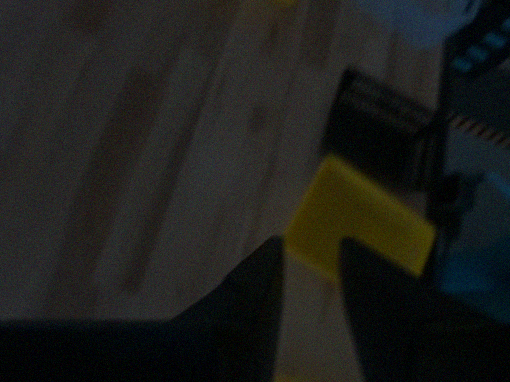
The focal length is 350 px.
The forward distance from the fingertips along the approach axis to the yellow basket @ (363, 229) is 0.291 meters.
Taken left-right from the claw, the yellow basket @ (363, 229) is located 0.084 meters right.
